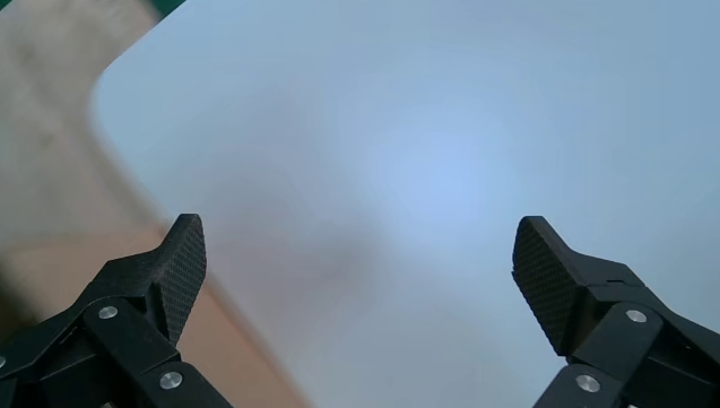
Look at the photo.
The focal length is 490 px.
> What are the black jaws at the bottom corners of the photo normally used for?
They are used for grasping and holding objects.
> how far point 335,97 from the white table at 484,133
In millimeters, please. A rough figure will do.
~110 mm
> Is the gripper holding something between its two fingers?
No, there is nothing held between the fingers.
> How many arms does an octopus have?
An octopus has eight arms.
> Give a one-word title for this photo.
Gripper
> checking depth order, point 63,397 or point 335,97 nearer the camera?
point 63,397
